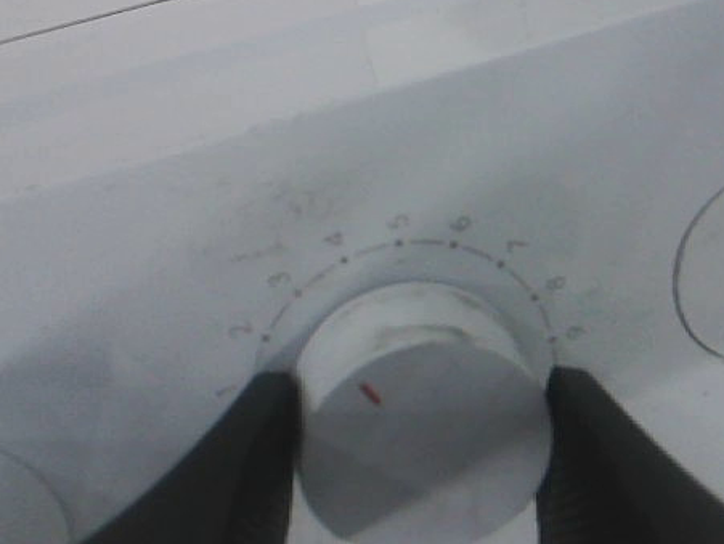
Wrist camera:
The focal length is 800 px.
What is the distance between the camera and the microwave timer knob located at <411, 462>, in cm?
Close to 11.1cm.
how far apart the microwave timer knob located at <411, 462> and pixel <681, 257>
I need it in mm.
Around 53mm.
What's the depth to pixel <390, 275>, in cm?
11.9cm, roughly.
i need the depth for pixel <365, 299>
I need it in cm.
About 11.7cm from the camera.
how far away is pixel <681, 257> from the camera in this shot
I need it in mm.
It's roughly 124mm from the lens.
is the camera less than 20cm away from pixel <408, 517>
Yes
